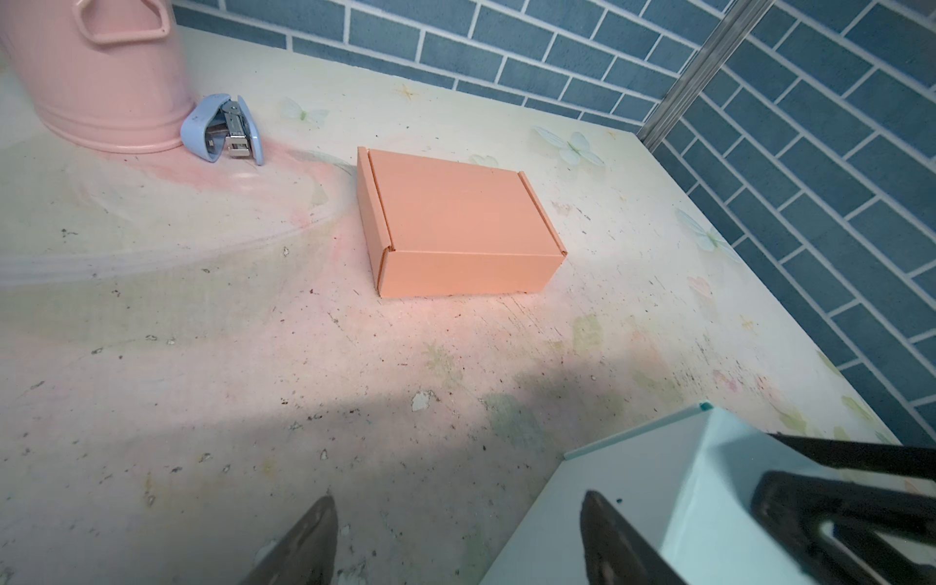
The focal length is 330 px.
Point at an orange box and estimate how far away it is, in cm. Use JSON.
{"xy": [459, 232], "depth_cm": 23.9}
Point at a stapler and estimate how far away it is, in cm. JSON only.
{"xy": [219, 126], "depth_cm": 24.5}
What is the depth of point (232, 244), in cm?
22.3
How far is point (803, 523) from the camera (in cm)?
9.9
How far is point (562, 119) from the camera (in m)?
0.546
